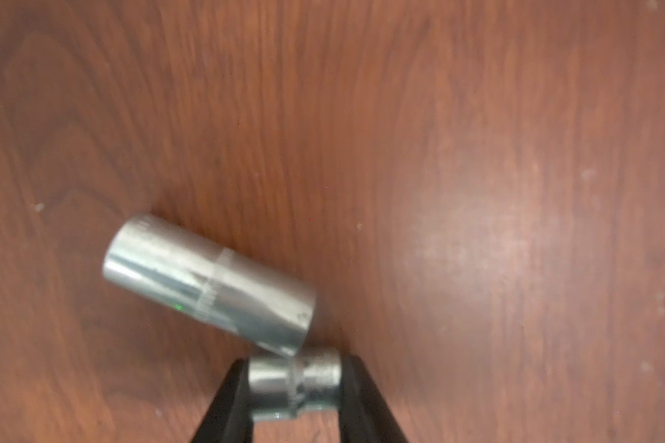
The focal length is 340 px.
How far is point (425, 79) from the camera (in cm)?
7.7
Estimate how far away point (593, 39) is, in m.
0.074
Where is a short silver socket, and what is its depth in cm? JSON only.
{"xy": [297, 388], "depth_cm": 8.4}
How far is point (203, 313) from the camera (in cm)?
7.8
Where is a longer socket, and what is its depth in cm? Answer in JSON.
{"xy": [208, 284], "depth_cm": 7.7}
